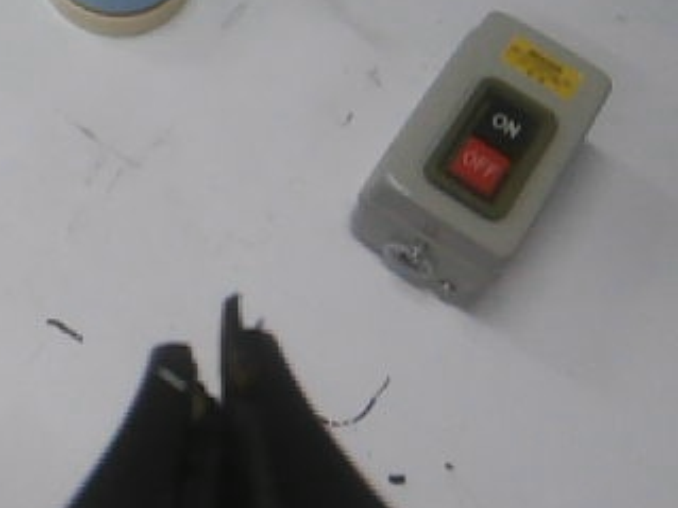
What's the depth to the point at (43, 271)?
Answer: 15.1in
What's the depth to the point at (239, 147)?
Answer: 16.6in
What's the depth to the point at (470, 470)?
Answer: 15.7in
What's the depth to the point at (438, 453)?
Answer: 15.7in
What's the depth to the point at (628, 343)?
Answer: 17.0in
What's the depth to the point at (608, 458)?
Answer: 16.3in
